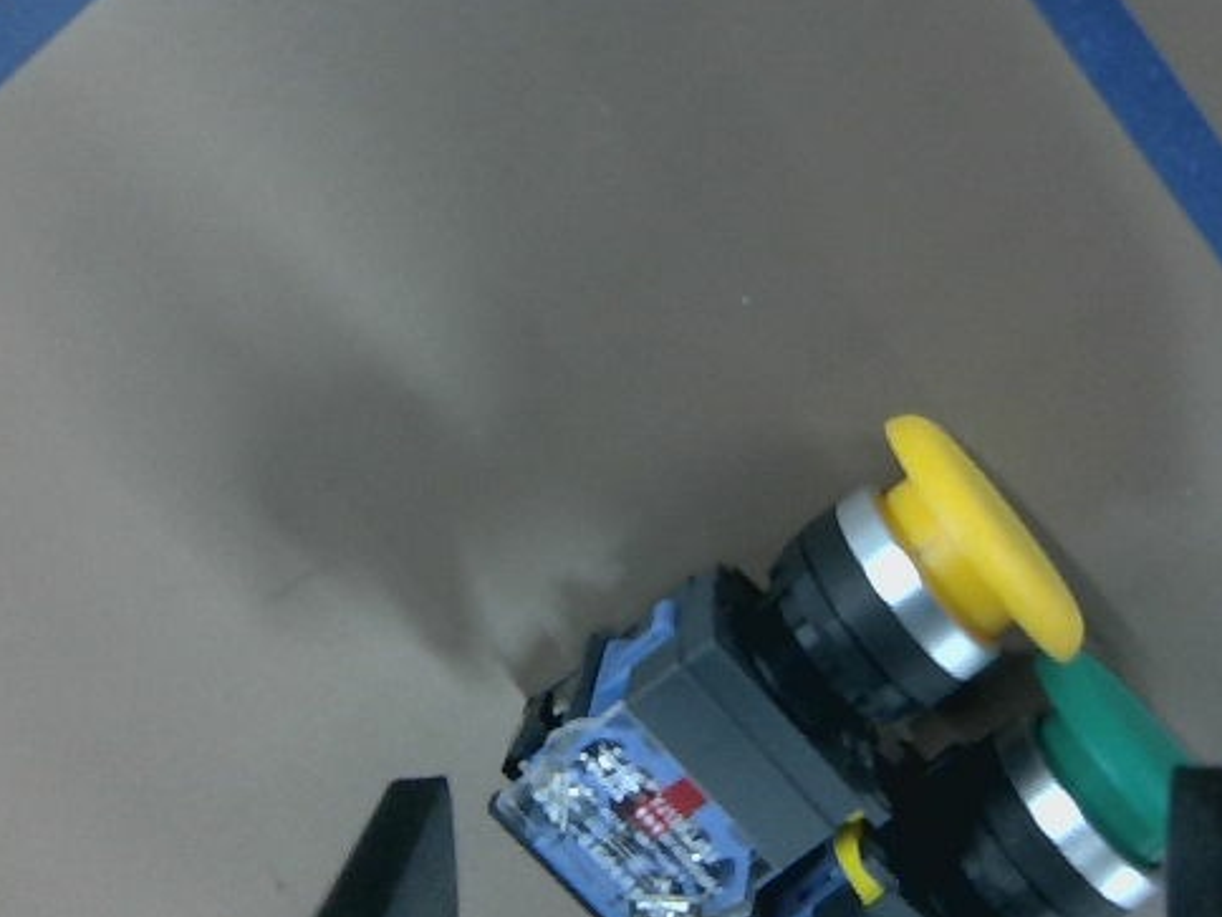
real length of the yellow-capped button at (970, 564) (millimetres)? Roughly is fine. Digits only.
37
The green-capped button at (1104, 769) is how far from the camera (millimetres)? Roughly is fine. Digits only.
160
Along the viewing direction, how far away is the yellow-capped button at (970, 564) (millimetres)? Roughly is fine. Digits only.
155
